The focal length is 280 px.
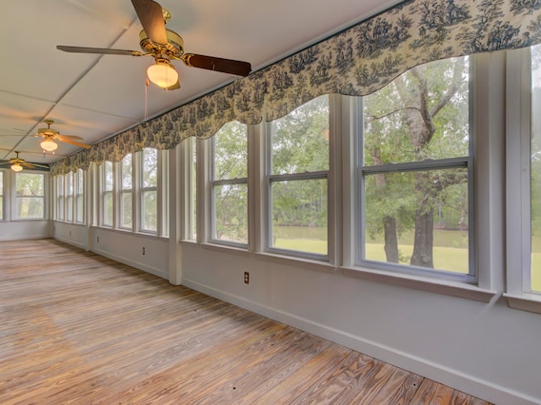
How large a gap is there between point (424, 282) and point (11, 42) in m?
3.68

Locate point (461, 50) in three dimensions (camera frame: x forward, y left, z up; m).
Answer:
(1.63, -1.12, 0.89)

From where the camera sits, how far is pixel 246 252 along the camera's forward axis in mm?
3026

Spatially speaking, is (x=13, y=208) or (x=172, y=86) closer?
(x=172, y=86)

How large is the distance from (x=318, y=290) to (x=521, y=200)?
1.53 m

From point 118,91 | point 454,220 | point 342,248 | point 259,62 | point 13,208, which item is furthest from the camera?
point 13,208

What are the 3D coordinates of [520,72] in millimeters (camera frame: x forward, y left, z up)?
(1549, -1395, 724)

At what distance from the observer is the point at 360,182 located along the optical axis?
2206mm

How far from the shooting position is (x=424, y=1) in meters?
1.75

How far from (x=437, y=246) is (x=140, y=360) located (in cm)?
230

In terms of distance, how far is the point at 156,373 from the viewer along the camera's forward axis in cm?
191

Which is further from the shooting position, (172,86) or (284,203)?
(284,203)

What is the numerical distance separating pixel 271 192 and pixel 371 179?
105cm

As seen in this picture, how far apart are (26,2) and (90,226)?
5704 mm

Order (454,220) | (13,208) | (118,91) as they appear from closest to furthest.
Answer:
1. (454,220)
2. (118,91)
3. (13,208)

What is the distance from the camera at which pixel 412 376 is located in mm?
1871

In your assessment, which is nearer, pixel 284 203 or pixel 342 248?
pixel 342 248

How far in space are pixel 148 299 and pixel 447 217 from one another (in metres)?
3.22

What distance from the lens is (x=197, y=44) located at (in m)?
2.34

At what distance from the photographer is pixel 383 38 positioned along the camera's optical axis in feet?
6.28

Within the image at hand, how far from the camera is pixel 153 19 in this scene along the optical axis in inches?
58.6

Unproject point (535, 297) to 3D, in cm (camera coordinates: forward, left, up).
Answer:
(152, -145, -52)

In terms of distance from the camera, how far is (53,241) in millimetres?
8314
